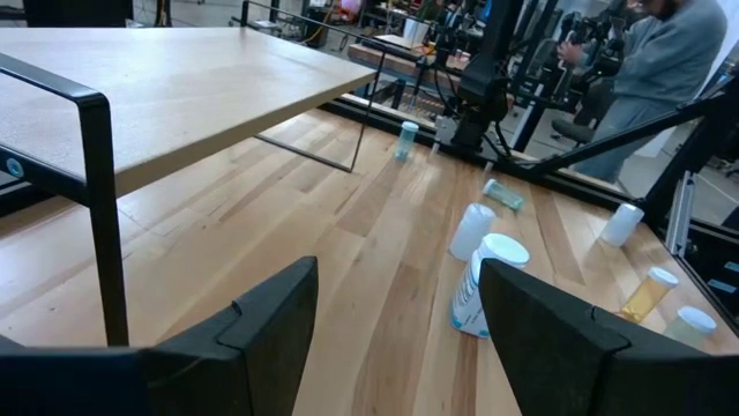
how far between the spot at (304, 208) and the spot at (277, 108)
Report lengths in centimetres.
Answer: 19.2cm
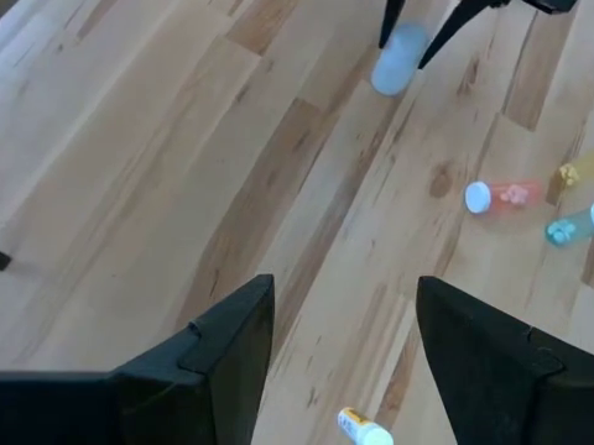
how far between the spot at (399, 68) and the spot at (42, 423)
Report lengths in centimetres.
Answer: 35.5cm
